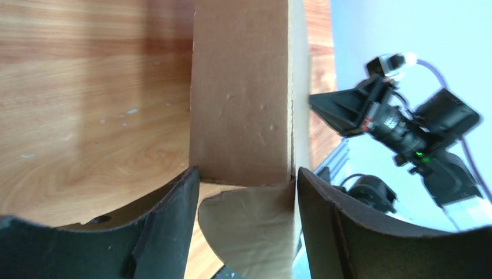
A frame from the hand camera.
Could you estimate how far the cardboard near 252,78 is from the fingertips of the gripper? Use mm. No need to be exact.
54 millimeters.
